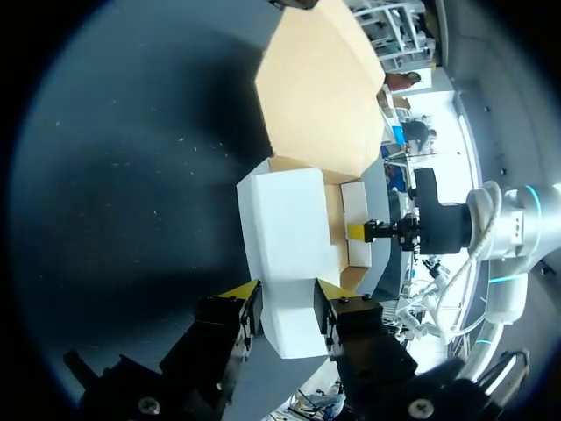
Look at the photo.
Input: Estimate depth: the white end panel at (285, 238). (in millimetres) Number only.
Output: 112
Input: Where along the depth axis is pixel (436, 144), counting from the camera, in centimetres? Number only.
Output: 295.8
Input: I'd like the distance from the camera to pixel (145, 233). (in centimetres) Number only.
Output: 8.6
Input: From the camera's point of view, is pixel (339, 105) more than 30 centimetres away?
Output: No.
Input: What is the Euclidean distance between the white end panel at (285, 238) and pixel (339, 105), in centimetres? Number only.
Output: 12.2
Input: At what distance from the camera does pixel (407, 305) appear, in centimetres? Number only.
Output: 142.1
